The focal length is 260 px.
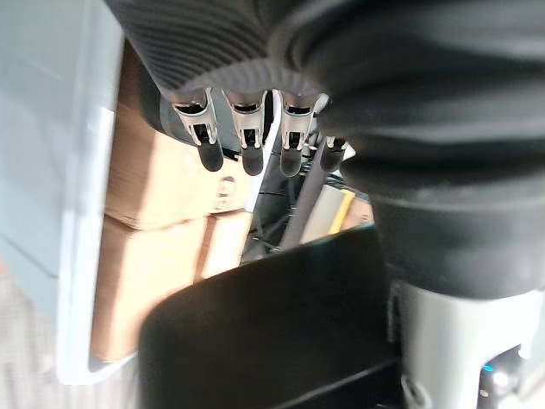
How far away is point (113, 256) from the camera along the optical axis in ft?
1.11

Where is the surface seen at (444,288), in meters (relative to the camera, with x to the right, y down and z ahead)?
(0.045, 0.022, 0.066)

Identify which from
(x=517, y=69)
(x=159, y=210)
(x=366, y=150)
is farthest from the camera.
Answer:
(x=159, y=210)

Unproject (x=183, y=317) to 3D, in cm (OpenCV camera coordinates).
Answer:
(-4.2, 5.4, 12.2)

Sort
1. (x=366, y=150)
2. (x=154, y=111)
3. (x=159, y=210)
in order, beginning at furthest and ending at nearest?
(x=159, y=210)
(x=154, y=111)
(x=366, y=150)

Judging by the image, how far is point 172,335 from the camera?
0.383 feet

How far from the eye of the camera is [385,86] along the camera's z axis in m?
0.05

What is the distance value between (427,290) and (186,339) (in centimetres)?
9.9

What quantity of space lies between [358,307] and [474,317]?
1.79 inches

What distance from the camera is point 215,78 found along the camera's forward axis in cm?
8.1

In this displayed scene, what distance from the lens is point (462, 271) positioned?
2.41 inches

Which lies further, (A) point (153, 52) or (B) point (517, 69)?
(A) point (153, 52)

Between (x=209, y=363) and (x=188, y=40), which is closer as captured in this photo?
(x=188, y=40)

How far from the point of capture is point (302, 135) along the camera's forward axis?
0.466 ft

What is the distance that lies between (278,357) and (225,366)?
0.070 ft

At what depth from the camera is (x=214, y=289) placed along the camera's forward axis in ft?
0.43

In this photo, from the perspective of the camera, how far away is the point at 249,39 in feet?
0.21

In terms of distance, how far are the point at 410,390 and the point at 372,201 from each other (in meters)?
0.07

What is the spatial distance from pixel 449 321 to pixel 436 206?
0.04m

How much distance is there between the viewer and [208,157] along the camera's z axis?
151 millimetres

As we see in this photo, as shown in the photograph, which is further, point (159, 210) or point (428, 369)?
point (159, 210)

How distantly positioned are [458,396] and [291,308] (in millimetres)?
62

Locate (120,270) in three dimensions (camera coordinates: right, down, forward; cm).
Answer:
(-20.4, 8.9, 35.0)
